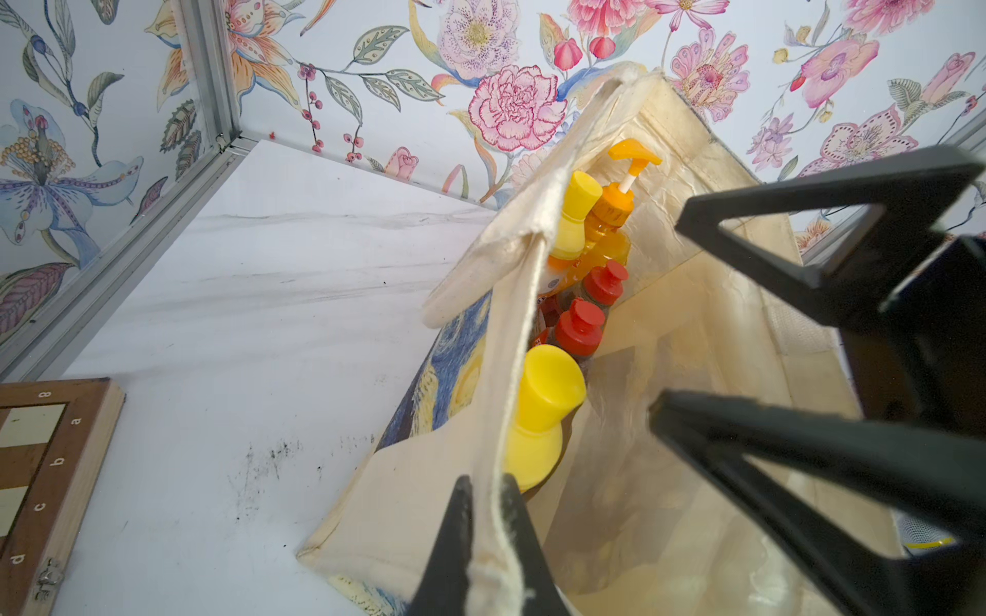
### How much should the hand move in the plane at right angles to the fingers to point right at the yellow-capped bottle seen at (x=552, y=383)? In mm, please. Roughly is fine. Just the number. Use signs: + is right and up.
(24, 4)

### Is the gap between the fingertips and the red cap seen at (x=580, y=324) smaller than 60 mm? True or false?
False

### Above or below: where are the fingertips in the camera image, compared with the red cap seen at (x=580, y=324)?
Below

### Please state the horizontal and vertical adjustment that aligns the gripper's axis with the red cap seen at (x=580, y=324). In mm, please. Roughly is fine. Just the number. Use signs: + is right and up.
(59, -24)

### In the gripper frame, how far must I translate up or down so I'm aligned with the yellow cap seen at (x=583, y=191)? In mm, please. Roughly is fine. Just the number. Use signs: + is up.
39

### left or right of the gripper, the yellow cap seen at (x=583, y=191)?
right

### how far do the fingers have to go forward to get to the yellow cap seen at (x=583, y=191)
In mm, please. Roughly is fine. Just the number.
204

